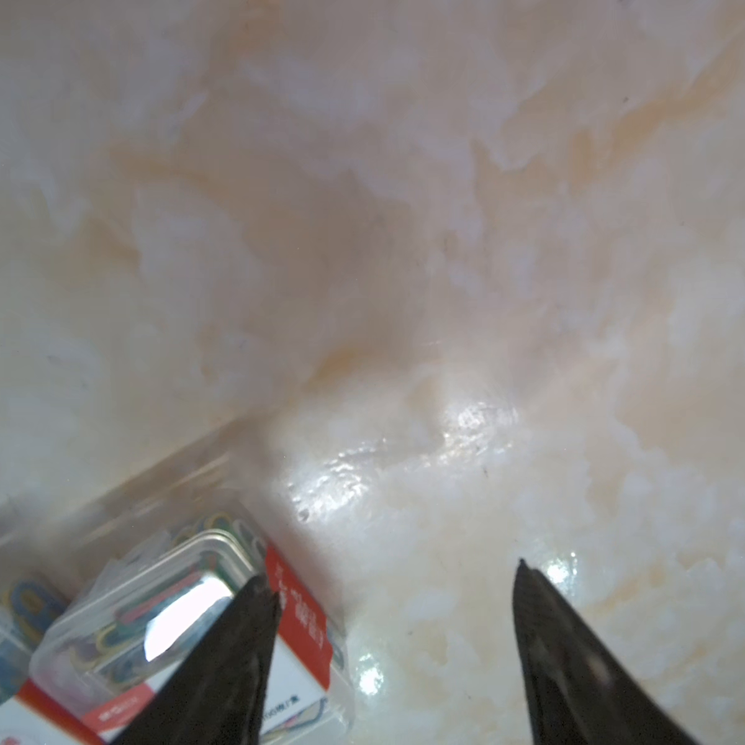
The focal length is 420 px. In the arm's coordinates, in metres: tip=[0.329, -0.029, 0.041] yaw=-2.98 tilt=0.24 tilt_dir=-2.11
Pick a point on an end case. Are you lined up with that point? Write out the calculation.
End case: at (160, 626)
Spot straight below the gripper: (380, 507)
Gap right in the picture ≈ -0.055 m
Gap up in the picture ≈ -0.010 m
Picture right, in the arm's axes = (cos(yaw), sin(yaw)) = (cos(-2.98), sin(-2.98)) = (-0.987, -0.161)
Picture up, in the arm's axes = (-sin(yaw), cos(yaw)) = (0.161, -0.987)
Move = gap right × picture right + gap up × picture up = -0.055 × (-0.987, -0.161) + (-0.010) × (0.161, -0.987) = (0.053, 0.019) m
Goal = tip + move = (0.329, -0.029) + (0.053, 0.019) = (0.382, -0.010) m
Length of the move = √(0.053² + 0.019²) = 0.056 m
Lined up (within 0.02 m)? 0.056 ≥ 0.02, so no
